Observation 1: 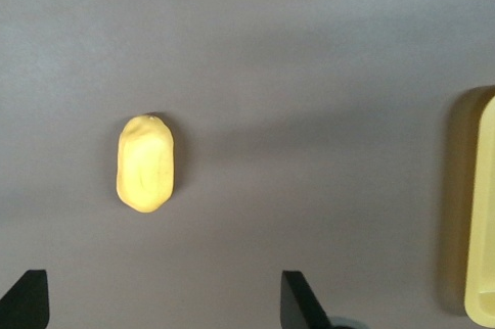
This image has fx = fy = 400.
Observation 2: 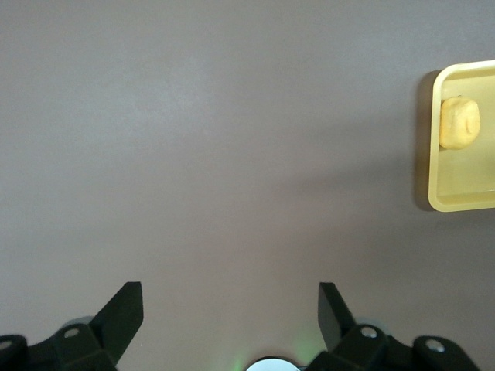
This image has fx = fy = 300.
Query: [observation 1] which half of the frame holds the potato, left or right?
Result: left
